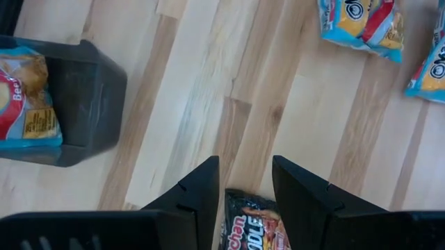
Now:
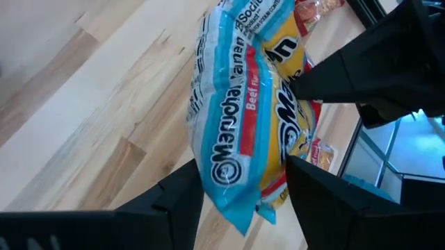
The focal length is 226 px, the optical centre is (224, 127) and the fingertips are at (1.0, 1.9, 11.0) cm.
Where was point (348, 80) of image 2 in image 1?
out of view
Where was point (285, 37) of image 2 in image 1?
out of view
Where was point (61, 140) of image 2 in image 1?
[180, 113]
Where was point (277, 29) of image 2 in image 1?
out of view
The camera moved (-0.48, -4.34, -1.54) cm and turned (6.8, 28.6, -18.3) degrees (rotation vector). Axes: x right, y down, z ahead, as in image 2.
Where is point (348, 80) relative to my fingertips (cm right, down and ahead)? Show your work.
In image 1: out of view, so can't triangulate
Depth ≈ 14.5 cm
Right of the camera = (x − centre x) × depth ÷ focal length = (348 − 224) × 14.5 ÷ 226 = 8.0 cm
Down from the camera = (y − centre y) × depth ÷ focal length = (80 − 127) × 14.5 ÷ 226 = -3.0 cm
Offset = (right, down, depth) − fingertips = (8.0, -3.0, 14.5) − (1.0, 1.9, 11.0) = (7.0, -4.9, 3.5) cm
Would closing now pinch that exact spot? no
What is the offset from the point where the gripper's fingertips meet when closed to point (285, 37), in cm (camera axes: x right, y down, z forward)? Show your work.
In image 1: out of view, so can't triangulate
Depth ≈ 13.1 cm
Right of the camera = (x − centre x) × depth ÷ focal length = (285 − 224) × 13.1 ÷ 226 = 3.5 cm
Down from the camera = (y − centre y) × depth ÷ focal length = (37 − 127) × 13.1 ÷ 226 = -5.2 cm
Offset = (right, down, depth) − fingertips = (3.5, -5.2, 13.1) − (1.0, 1.9, 11.0) = (2.5, -7.1, 2.1) cm
Would closing now pinch that exact spot? no
